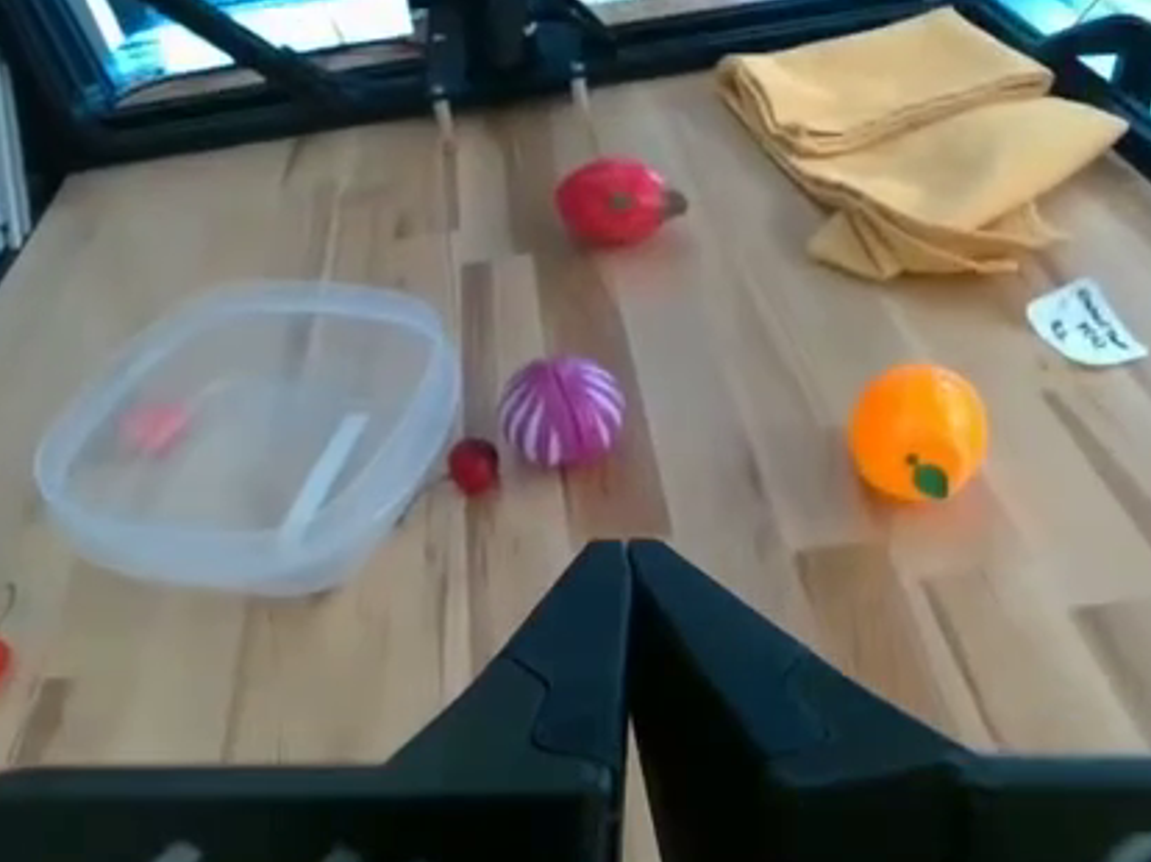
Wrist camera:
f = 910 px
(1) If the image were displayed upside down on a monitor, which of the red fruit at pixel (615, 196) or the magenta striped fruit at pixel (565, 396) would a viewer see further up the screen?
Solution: the magenta striped fruit
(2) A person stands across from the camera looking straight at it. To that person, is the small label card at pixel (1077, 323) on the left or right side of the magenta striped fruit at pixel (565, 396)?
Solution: left
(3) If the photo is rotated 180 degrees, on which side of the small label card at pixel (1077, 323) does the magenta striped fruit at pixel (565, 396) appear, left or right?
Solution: right
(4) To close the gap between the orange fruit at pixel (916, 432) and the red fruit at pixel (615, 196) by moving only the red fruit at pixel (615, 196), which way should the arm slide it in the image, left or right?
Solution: right
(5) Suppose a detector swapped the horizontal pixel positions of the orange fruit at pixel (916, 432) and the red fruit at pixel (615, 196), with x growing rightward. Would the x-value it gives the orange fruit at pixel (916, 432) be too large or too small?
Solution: too small
